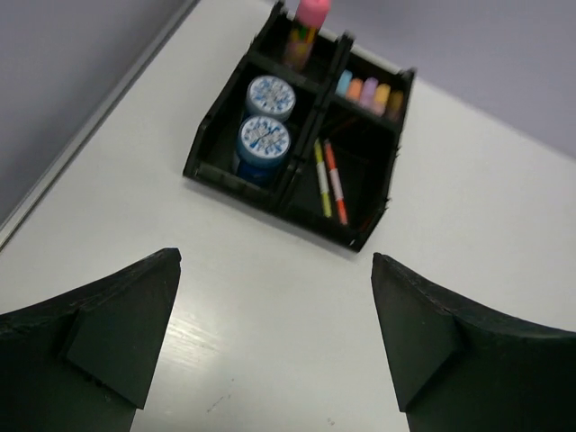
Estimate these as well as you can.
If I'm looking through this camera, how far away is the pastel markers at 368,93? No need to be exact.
Approximately 59 cm.
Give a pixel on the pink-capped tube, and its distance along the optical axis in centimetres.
310,17, 48 cm
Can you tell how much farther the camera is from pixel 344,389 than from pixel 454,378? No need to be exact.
Approximately 33 cm.
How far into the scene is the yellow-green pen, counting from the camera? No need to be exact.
Roughly 50 cm from the viewpoint.
